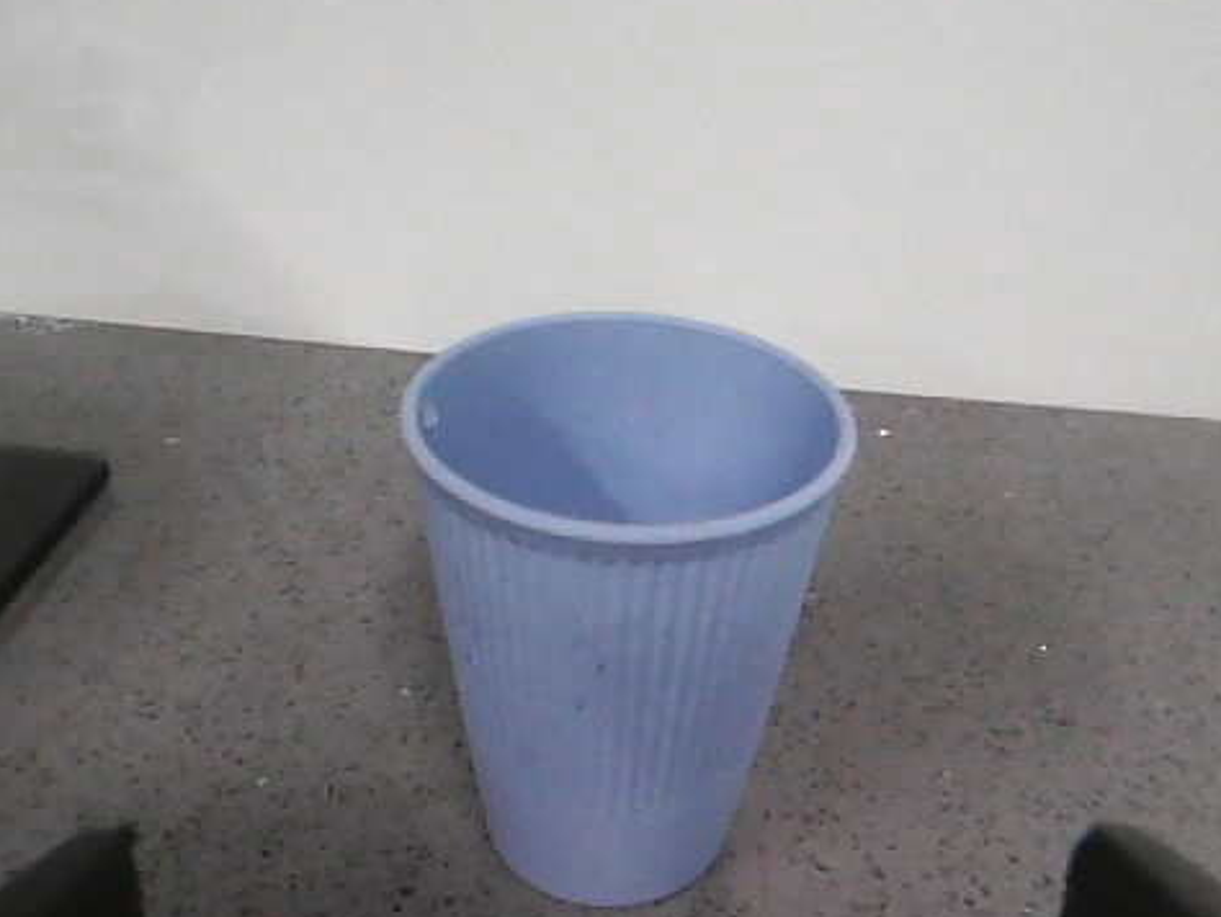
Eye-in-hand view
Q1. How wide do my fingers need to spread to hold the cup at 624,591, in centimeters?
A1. Roughly 6.9 centimeters.

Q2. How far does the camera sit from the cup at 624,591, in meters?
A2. Roughly 0.205 meters.

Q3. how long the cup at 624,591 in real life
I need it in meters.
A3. Roughly 0.117 meters.

